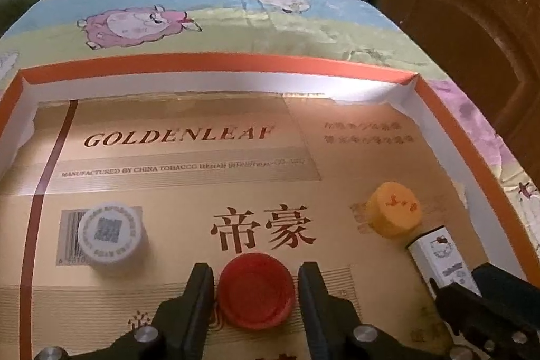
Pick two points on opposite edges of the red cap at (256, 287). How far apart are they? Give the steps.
True size ~ 3.1 cm
Endpoints: (256, 252), (256, 331)
Size in the image = 331 - 252 = 79 px
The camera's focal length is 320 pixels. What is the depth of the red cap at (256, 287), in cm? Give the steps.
Depth = focal length * true size / size in the image = 320 * 3.1 / 79 = 12.6 cm
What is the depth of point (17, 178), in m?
0.14
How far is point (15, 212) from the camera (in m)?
0.13
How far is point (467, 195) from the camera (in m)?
0.19
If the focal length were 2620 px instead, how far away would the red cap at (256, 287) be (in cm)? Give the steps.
Depth = focal length * true size / size in the image = 2620 * 3.1 / 79 = 102.8 cm
